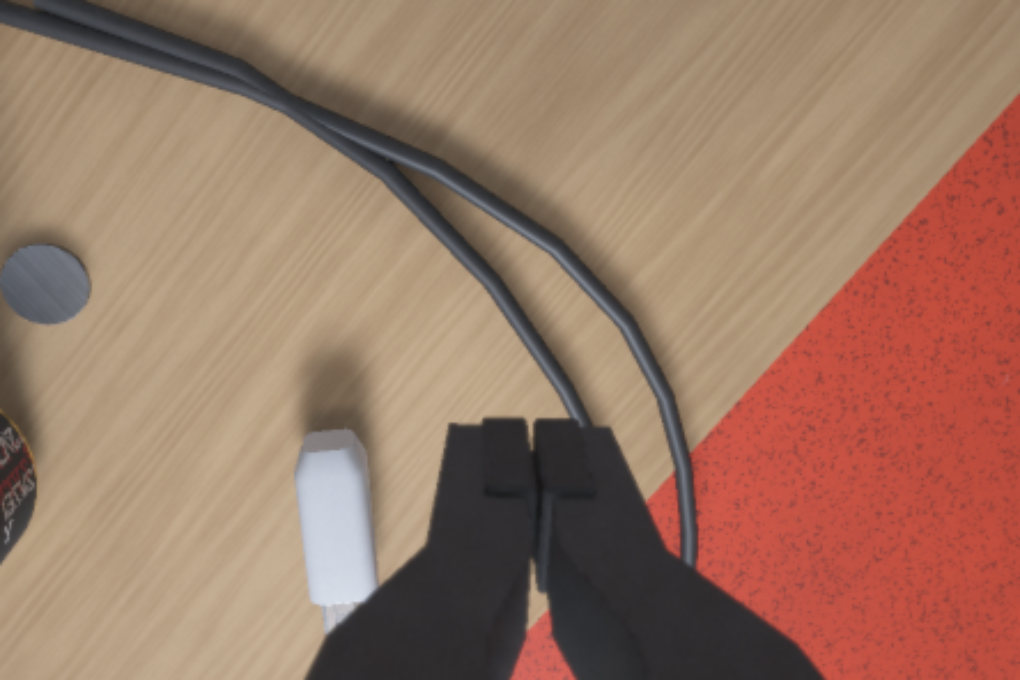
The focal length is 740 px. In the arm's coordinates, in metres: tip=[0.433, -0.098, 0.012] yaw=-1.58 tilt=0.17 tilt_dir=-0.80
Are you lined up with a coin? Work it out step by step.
Coin: at (44, 283)
Going straight down, the gripper lands at: (462, 302)
Gap right in the picture ≈ -0.093 m
Gap up in the picture ≈ 0.006 m
Picture right, in the arm's axes = (cos(yaw), sin(yaw)) = (cos(-1.58), sin(-1.58)) = (-0.009, -1.000)
Picture up, in the arm's axes = (-sin(yaw), cos(yaw)) = (1.000, -0.009)
Move = gap right × picture right + gap up × picture up = -0.093 × (-0.009, -1.000) + 0.006 × (1.000, -0.009) = (0.007, 0.093) m
New position = tip + move = (0.433, -0.098) + (0.007, 0.093) = (0.440, -0.005) m
Length of the move = √(0.007² + 0.093²) = 0.093 m
Lined up (within 0.02 m)? 0.093 ≥ 0.02, so no
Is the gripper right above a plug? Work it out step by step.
Plug: at (336, 522)
Going straight down, the gripper lands at: (462, 302)
Gap right in the picture ≈ -0.030 m
Gap up in the picture ≈ -0.048 m
Picture right, in the arm's axes = (cos(yaw), sin(yaw)) = (cos(-1.58), sin(-1.58)) = (-0.009, -1.000)
Picture up, in the arm's axes = (-sin(yaw), cos(yaw)) = (1.000, -0.009)
Move = gap right × picture right + gap up × picture up = -0.030 × (-0.009, -1.000) + (-0.048) × (1.000, -0.009) = (-0.048, 0.030) m
New position = tip + move = (0.433, -0.098) + (-0.048, 0.030) = (0.385, -0.068) m
Length of the move = √((-0.048)² + 0.030²) = 0.057 m
Lined up (within 0.02 m)? 0.057 ≥ 0.02, so no
